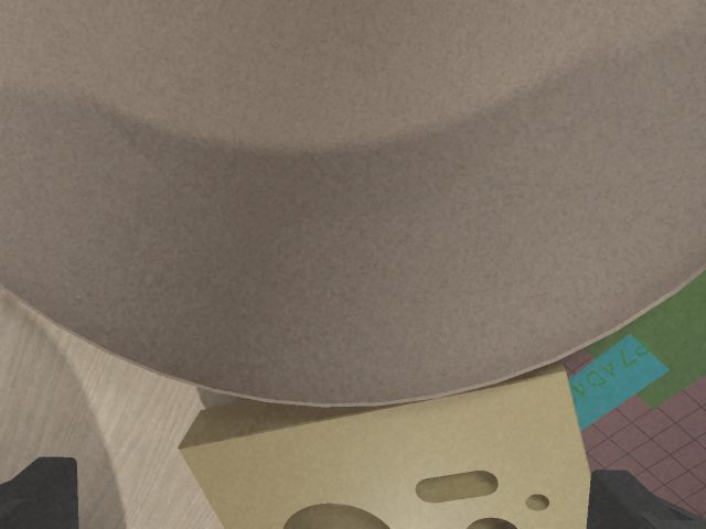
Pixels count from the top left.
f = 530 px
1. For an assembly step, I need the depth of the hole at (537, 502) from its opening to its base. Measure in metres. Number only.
0.005
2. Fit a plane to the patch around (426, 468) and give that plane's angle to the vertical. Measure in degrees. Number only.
90
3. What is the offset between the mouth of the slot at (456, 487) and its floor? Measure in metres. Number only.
0.006
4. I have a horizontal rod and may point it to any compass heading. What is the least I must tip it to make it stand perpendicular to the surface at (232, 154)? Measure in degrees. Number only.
90
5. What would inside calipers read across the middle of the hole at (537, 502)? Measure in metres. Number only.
0.008
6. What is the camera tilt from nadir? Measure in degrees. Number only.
25
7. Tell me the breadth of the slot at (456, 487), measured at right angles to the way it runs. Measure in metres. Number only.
0.012
